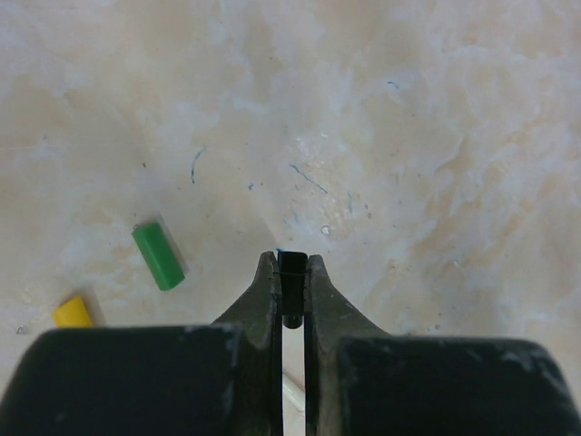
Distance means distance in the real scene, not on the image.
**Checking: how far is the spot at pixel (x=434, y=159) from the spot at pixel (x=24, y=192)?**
approximately 20.0 cm

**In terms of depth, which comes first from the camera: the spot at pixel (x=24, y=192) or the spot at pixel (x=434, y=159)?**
the spot at pixel (x=24, y=192)

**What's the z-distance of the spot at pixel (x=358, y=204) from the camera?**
approximately 18.8 cm

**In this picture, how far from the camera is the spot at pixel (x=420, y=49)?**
approximately 18.4 cm

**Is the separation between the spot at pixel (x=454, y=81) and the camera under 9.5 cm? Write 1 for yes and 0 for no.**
0

